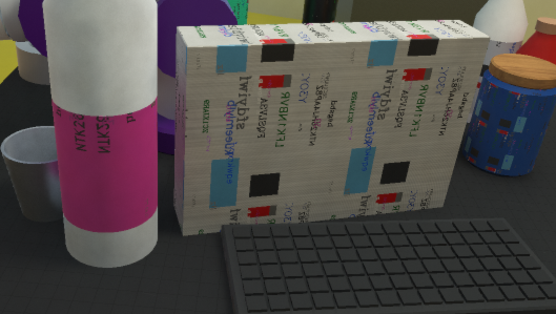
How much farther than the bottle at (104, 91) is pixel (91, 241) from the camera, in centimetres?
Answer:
roughly 7.2 centimetres
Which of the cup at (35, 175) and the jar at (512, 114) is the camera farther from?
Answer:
the jar
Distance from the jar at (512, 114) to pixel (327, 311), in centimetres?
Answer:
roughly 35.4 centimetres
